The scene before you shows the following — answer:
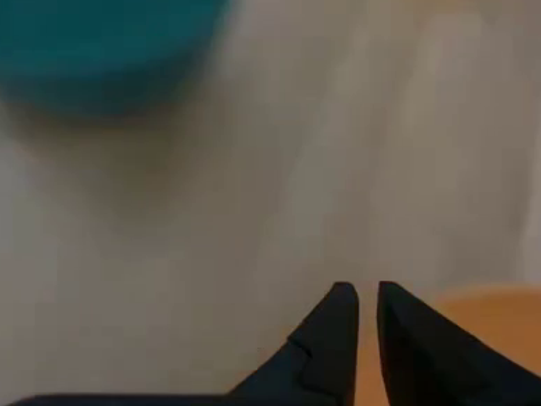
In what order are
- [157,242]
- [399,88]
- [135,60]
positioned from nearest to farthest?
[135,60] < [157,242] < [399,88]

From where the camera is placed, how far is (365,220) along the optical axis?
0.749 ft

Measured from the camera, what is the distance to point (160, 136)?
23.9 centimetres

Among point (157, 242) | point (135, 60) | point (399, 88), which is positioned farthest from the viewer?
point (399, 88)

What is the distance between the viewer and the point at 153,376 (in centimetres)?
19.0

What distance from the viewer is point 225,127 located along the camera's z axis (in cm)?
24.5

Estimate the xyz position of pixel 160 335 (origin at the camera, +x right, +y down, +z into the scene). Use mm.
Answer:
(-46, 57, 197)

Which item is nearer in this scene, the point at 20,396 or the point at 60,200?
the point at 20,396

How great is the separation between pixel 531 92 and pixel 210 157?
0.687ft

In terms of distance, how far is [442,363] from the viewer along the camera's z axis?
63mm

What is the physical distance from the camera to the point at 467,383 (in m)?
0.06

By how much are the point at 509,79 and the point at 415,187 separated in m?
0.11

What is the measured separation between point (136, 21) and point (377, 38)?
0.14m

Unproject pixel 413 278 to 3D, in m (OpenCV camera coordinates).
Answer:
(0.071, 0.038, 0.216)

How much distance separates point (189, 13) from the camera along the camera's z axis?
247 mm

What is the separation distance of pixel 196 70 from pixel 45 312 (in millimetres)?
144

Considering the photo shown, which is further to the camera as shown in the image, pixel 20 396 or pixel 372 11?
pixel 372 11

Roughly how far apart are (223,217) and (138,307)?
5.6cm

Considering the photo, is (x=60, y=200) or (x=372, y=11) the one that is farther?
(x=372, y=11)

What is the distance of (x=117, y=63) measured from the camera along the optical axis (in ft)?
0.57

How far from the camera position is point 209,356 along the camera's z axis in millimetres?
194

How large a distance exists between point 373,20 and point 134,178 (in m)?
0.18

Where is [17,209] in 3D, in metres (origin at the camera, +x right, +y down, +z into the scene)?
(-0.113, 0.003, 0.217)
